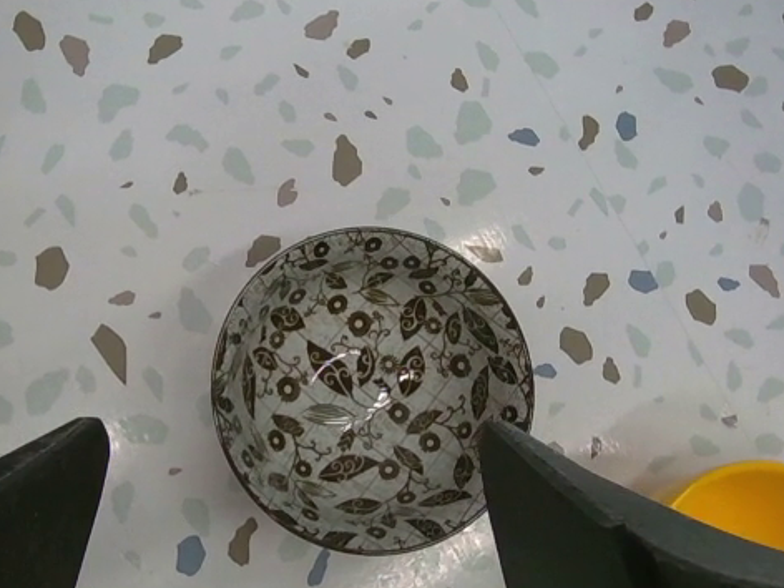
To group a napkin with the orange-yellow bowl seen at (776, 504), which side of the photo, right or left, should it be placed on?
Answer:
right
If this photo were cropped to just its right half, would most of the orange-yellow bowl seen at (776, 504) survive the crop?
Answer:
yes
